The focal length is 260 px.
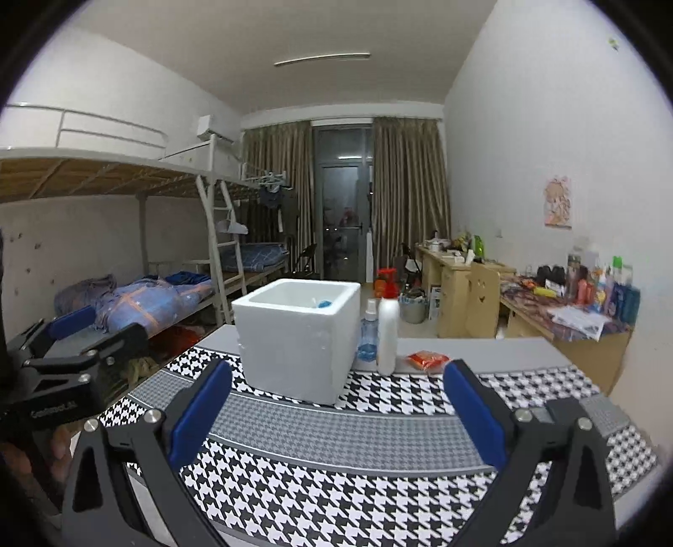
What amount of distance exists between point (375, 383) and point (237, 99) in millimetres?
4383

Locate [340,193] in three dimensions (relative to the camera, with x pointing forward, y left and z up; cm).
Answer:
(395.7, -6.4, 149.6)

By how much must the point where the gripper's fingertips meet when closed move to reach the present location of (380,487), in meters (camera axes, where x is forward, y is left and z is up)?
(0.096, -0.049, -0.192)

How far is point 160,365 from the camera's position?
146.7cm

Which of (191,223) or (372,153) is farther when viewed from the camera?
(372,153)

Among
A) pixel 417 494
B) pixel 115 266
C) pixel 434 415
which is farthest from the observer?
pixel 115 266

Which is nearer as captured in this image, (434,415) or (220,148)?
(434,415)

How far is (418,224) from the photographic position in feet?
12.103

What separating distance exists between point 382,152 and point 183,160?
9.326 ft

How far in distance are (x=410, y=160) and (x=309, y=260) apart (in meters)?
2.154

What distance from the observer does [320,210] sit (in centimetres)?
402.5

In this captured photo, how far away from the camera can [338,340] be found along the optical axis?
369 mm

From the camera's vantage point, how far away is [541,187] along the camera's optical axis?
1.225 meters

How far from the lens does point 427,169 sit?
347.4cm

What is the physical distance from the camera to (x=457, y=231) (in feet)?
10.639

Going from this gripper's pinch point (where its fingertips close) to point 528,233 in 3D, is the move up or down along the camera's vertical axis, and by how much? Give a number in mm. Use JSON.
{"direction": "up", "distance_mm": 426}

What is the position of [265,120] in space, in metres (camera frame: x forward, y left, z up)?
(3.641, 1.221, 2.838)

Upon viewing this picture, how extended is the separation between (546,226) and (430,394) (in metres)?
1.581

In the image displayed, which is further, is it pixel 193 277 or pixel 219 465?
pixel 193 277

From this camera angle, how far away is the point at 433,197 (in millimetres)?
3557

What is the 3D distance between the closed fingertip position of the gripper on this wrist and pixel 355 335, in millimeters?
361

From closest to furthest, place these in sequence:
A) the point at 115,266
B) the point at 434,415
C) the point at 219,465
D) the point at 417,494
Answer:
the point at 417,494, the point at 219,465, the point at 434,415, the point at 115,266

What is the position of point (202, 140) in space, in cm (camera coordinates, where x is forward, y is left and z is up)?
(281.7, 188.0, 204.2)

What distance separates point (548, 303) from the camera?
834 mm

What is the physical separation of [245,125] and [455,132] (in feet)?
11.292

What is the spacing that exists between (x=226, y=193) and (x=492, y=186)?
8.158 feet

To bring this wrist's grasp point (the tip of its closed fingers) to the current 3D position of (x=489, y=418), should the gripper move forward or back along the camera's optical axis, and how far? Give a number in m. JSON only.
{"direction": "back", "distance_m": 0.061}
